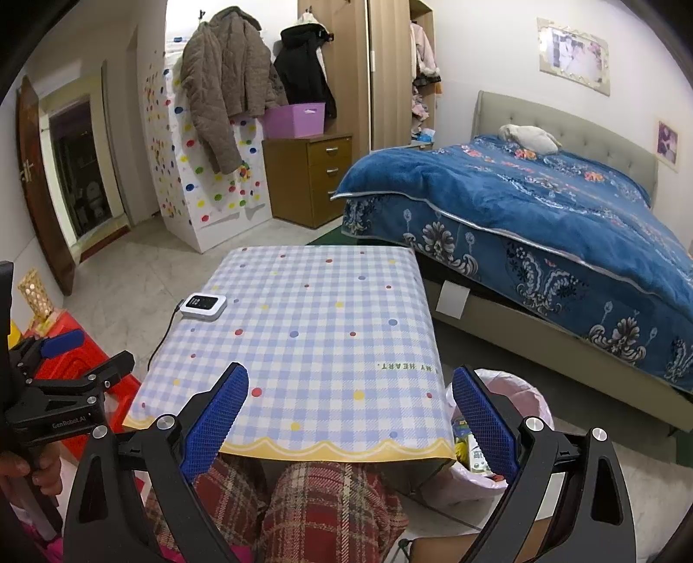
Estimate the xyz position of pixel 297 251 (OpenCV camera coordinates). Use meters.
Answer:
(-0.126, -0.102, 0.628)

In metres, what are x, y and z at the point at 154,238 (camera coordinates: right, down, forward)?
(-1.696, -0.488, 1.835)

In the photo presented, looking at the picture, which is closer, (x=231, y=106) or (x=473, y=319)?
(x=473, y=319)

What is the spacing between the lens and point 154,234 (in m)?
1.912

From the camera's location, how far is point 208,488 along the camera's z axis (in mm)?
231

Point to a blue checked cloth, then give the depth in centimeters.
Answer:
[321,338], 41.2 centimeters

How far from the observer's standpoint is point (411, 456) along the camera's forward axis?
26.3 cm

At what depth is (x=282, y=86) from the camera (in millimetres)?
1323

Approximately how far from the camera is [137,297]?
120.1cm

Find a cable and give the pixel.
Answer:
(168, 330)

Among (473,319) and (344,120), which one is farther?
(344,120)

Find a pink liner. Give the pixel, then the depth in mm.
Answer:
[478, 482], 333 mm

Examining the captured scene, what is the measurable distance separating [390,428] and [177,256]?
5.915 feet

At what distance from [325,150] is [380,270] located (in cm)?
122.1

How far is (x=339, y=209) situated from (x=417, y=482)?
65.02 inches

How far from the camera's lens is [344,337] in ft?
1.355

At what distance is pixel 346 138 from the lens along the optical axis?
4.931 feet

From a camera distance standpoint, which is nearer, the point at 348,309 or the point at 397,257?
the point at 348,309

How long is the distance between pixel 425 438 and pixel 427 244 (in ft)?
1.732

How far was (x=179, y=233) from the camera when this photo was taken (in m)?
1.656
